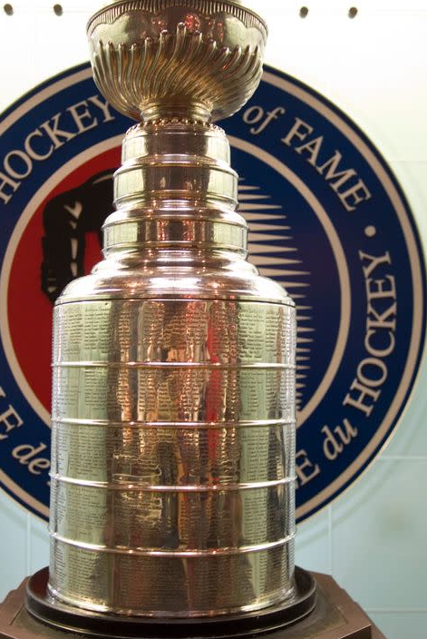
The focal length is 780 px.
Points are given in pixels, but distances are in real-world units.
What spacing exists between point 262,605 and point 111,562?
0.31 metres

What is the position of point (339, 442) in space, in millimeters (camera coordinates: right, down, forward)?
(369, 360, 2284)

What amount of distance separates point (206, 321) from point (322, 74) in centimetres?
115

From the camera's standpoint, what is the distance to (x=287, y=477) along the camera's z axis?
1636 mm

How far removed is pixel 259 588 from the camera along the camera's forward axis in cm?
154

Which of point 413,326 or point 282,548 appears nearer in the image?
point 282,548

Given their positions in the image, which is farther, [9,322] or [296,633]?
[9,322]

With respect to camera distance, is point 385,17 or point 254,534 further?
point 385,17

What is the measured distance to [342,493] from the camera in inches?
90.1

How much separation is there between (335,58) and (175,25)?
0.91 metres

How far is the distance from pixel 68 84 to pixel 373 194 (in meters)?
0.95

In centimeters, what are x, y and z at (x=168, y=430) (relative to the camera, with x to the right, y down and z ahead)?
(-9, 21, 147)

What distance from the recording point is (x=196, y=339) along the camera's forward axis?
1.48 m

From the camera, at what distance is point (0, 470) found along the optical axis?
2238mm

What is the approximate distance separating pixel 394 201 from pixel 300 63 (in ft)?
1.62

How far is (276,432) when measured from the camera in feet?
5.22

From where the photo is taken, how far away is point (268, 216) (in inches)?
90.2

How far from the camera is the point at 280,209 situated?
2.30m

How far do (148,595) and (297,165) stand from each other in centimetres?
134

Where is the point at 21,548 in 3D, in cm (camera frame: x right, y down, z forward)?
(-56, 67, 224)

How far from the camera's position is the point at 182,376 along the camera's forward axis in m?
1.48
